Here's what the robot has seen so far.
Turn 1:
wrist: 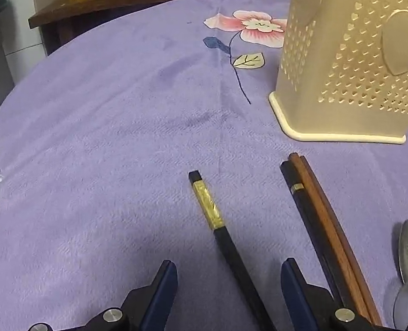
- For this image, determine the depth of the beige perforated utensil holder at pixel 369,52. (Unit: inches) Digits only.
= 5.1
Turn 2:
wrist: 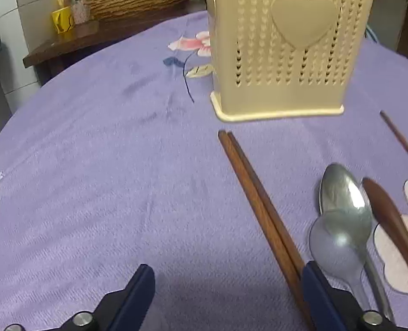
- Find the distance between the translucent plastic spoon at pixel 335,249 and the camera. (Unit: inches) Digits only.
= 4.9
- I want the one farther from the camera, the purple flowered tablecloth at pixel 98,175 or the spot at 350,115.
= spot at 350,115
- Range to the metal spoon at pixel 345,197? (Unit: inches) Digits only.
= 5.6
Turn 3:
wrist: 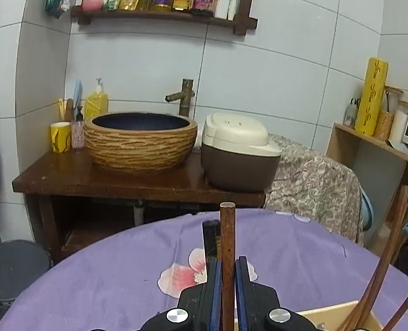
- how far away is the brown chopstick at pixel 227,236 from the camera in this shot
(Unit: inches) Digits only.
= 4.7
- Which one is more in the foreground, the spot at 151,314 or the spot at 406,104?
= spot at 151,314
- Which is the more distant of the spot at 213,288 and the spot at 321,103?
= spot at 321,103
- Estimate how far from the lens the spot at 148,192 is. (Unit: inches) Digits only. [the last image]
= 28.3
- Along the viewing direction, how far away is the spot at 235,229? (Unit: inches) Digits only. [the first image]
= 5.5
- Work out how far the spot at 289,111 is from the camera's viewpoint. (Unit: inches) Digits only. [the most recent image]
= 46.5
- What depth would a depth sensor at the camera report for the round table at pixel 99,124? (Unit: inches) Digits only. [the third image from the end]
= 7.7
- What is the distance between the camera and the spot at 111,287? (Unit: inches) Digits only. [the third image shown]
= 14.0
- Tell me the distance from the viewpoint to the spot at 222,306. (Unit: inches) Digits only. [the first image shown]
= 4.4
